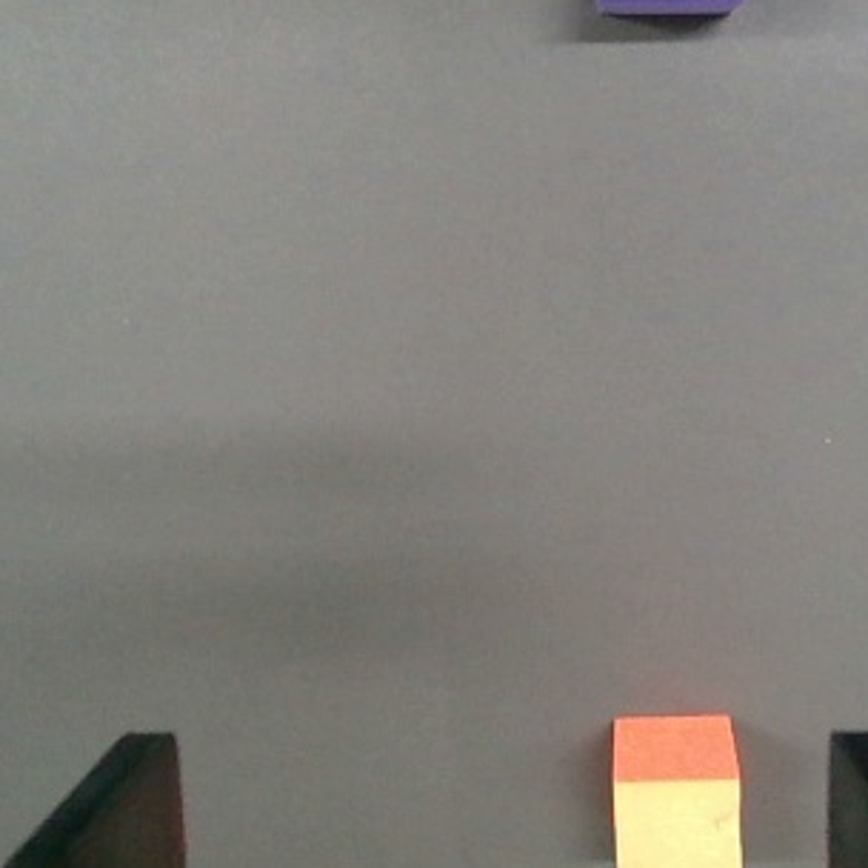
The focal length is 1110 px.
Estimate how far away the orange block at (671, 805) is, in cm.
54.1
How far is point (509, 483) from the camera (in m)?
0.56
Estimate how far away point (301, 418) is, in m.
0.56
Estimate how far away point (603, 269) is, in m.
0.54
